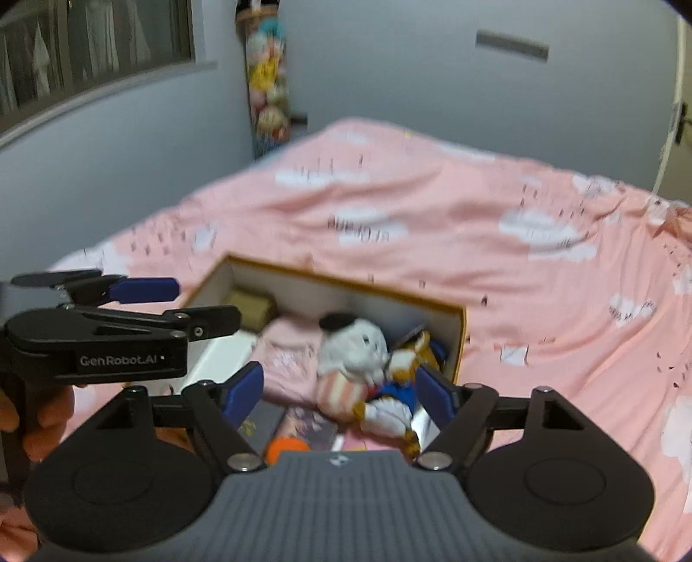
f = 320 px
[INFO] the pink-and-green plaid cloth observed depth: Pink-and-green plaid cloth not visible
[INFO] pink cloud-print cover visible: Yes
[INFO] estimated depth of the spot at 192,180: 61 inches
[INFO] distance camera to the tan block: 16 inches
